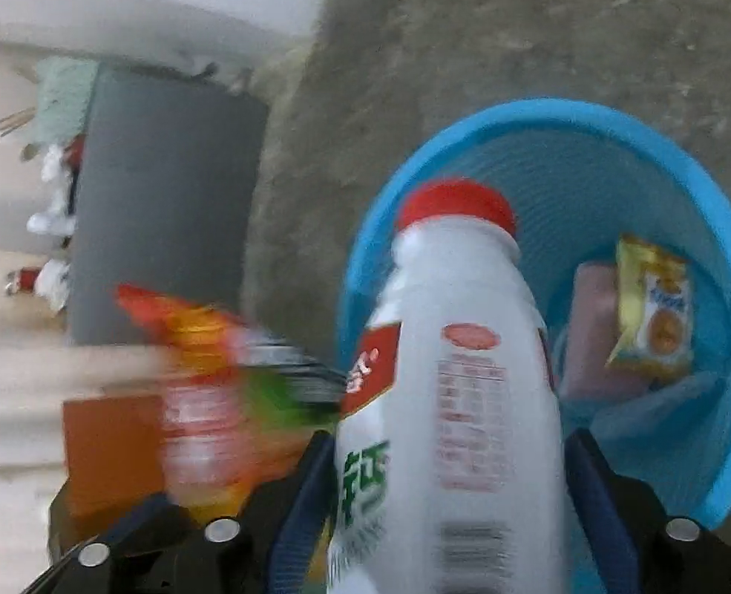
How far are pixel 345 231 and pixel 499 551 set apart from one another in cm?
68.3

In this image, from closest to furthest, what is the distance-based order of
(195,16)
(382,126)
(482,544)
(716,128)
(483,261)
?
1. (482,544)
2. (483,261)
3. (716,128)
4. (382,126)
5. (195,16)

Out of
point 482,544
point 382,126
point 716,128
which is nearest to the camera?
point 482,544

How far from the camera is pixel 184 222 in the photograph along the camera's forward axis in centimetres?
96.6

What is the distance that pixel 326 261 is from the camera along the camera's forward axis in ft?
2.560

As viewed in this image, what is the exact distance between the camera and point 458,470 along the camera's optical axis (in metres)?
0.090

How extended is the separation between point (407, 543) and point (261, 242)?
0.964 m

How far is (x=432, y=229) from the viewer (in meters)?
0.147

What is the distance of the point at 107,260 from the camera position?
0.877 meters

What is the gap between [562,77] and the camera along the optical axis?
43.8 cm

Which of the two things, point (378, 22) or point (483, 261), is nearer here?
point (483, 261)

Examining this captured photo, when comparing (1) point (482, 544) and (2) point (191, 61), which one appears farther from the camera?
(2) point (191, 61)

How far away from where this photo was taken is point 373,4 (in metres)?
0.752

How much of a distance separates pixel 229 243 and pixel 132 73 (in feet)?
1.522

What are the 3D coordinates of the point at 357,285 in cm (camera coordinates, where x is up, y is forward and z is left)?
(0.8, 33.0, 0.6)

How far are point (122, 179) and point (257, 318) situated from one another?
1.427 feet

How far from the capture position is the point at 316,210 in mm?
820

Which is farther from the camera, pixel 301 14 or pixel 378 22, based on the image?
pixel 301 14

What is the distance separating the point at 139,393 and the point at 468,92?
3.004 feet

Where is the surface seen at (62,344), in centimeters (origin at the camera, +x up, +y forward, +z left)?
(-9.6, 96.1, 76.6)

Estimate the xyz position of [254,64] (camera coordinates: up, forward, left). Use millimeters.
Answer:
(595, 1062, 310)

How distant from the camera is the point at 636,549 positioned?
6.2cm

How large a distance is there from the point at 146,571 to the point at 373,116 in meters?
0.724
